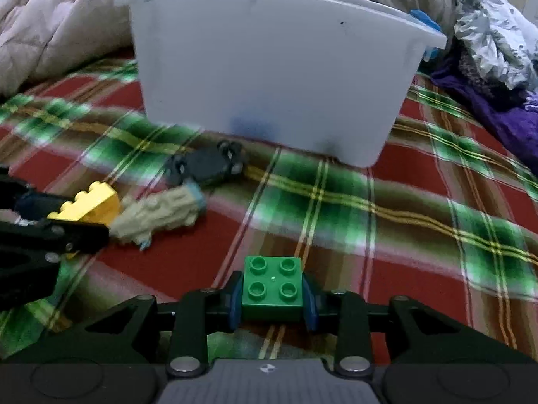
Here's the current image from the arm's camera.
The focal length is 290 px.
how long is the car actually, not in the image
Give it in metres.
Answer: Taking its longest dimension, the car measures about 0.063 m.
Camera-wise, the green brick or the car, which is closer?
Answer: Looking at the green brick and the car, the camera sits closer to the green brick.
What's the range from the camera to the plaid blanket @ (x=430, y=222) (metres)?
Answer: Relative to the camera, the plaid blanket sits at a depth of 0.200 m.
